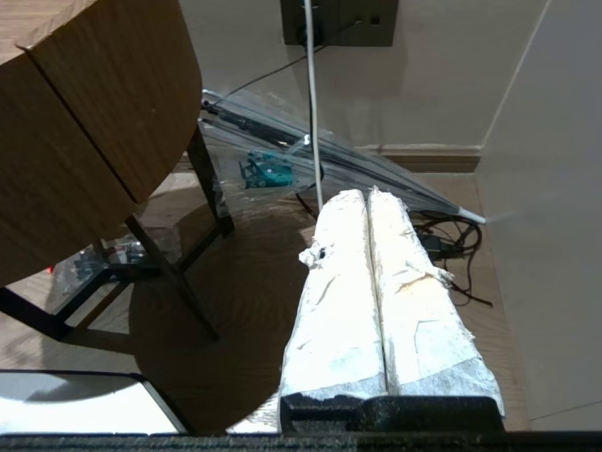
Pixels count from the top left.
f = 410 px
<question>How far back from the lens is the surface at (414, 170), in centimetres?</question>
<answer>92.4 cm</answer>
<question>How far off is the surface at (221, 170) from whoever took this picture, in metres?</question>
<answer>0.775 m</answer>
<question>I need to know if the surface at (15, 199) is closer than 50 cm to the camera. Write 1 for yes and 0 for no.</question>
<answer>1</answer>
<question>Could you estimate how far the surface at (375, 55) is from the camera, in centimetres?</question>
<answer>67.7 cm</answer>
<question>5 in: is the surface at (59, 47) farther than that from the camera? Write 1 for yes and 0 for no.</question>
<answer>1</answer>
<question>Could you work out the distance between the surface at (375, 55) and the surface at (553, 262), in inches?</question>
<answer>17.2 in</answer>
